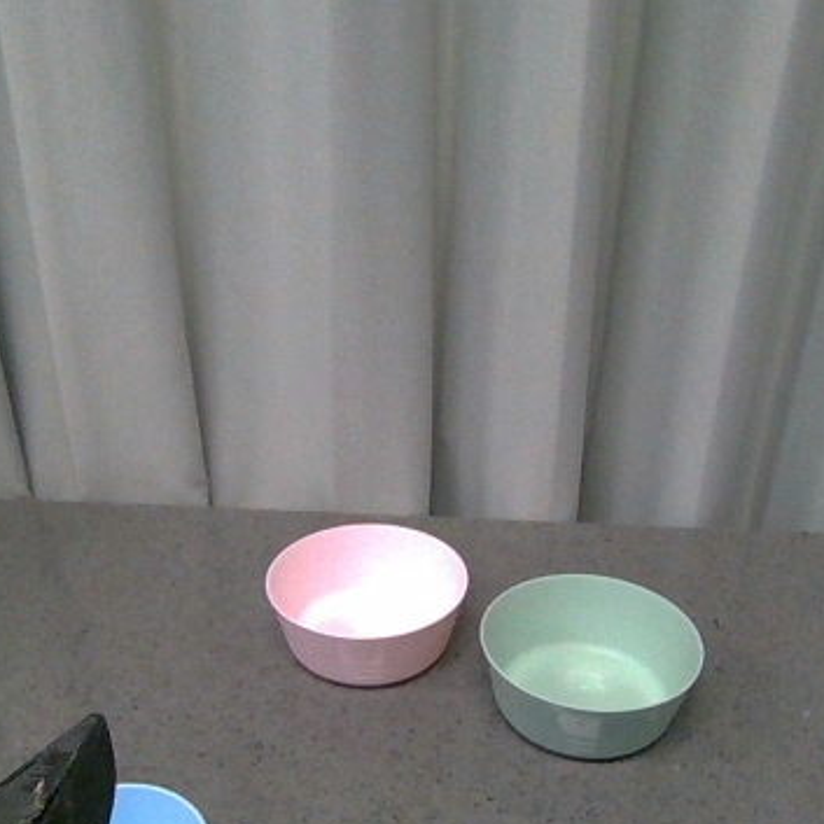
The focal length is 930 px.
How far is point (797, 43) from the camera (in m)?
0.537
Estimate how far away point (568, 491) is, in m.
0.703
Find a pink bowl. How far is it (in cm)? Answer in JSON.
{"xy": [365, 596], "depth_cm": 60.7}
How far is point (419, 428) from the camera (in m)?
0.684
